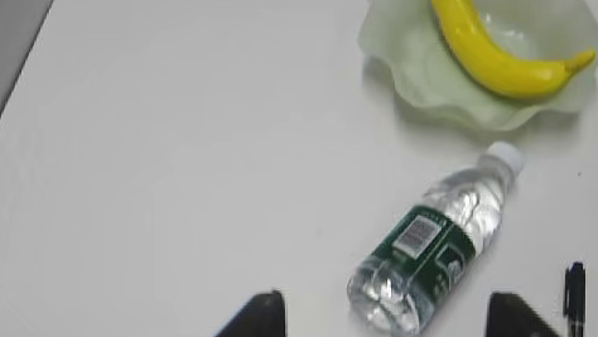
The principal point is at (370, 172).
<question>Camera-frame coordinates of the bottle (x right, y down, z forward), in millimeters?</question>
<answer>(21, 74, 406)</answer>
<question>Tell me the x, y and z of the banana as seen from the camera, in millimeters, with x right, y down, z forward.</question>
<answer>(120, -80, 537)</answer>
